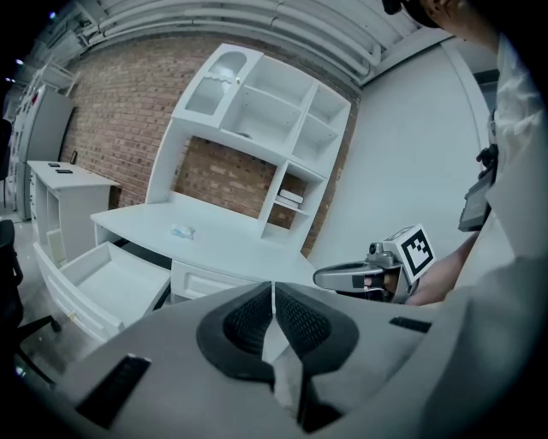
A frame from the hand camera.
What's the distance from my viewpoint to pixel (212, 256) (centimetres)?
41 centimetres
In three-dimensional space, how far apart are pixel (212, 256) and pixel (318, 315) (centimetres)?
43 centimetres
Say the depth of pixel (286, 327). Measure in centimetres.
9 centimetres
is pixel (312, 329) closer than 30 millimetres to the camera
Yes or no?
no
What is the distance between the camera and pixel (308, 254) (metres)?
1.25 metres
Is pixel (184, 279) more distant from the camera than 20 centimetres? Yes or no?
yes
